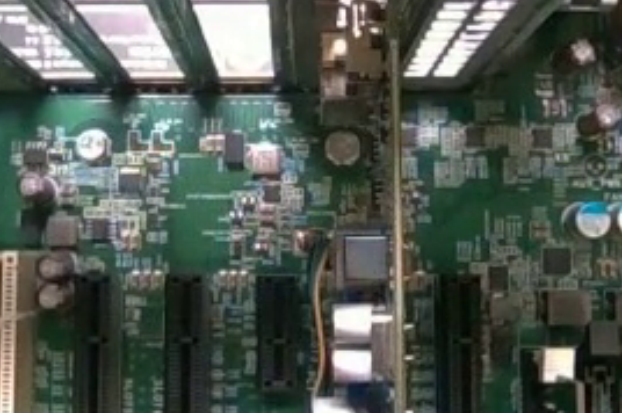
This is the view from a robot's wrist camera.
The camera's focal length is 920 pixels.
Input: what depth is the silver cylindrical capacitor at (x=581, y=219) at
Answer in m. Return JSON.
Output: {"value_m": 0.205}
